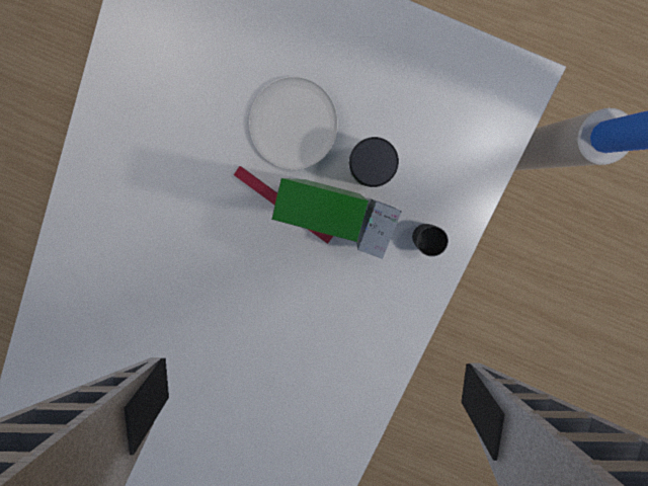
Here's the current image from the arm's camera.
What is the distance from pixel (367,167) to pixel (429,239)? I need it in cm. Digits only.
20
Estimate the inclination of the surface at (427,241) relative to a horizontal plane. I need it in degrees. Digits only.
1
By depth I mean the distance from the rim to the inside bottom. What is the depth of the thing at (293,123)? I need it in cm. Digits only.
1
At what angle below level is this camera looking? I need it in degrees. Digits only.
80
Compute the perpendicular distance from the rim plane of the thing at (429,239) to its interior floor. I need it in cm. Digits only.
5
